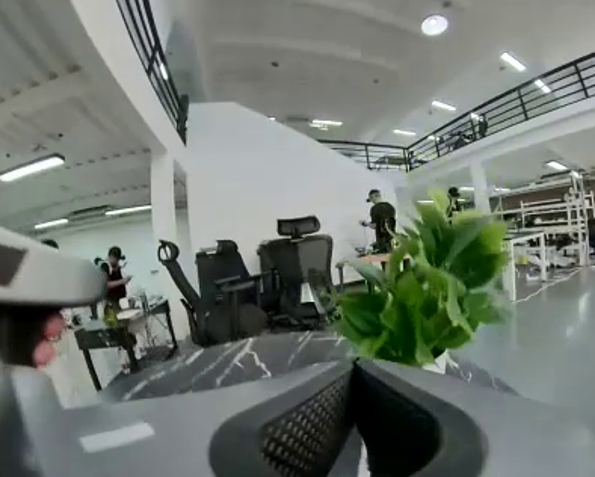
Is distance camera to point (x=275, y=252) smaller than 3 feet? no
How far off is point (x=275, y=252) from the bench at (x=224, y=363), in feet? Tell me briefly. Best guess: 4 feet.
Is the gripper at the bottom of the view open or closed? It looks closed.
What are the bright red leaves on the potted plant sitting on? The leaves are green, not red.
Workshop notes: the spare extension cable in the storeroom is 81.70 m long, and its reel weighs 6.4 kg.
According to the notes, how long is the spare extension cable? The spare extension cable is 81.70 m long.
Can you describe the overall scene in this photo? This is a bright, white-walled workshop or office with a high ceiling and an upper level edged by black railings. Black office chairs stand behind a dark, marble-patterned surface with a leafy plant on it, and people in dark clothes are standing near tables in the background. Part of a gripper fills the bottom of the view.
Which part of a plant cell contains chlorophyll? The chloroplast
